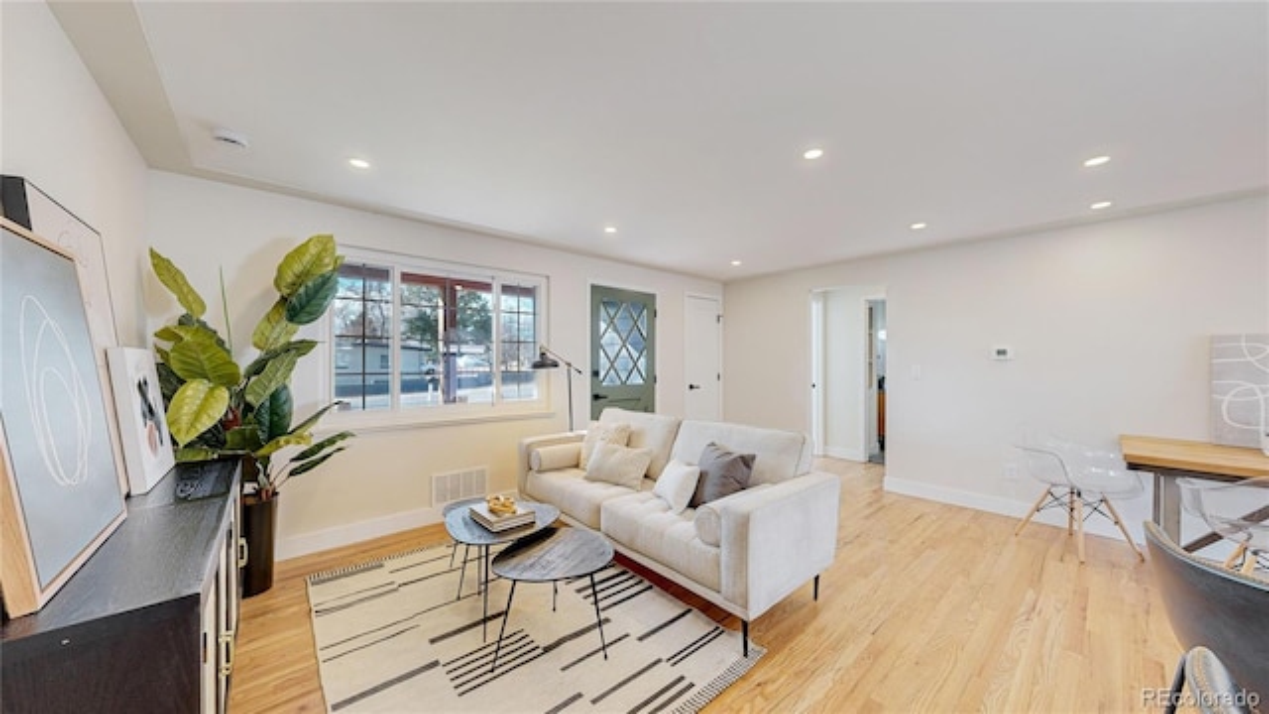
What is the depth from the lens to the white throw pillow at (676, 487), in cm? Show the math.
Opposite edges: (696, 465), (675, 512)
True size parallel to the image plane ≈ 30.1 cm
Size in pixels = sqrt((696 - 675)^2 + (512 - 465)^2) = 51 px
Focal length ≈ 460 px
Depth = focal length * true size / size in pixels = 460 * 30.1 / 51 = 271.5 cm
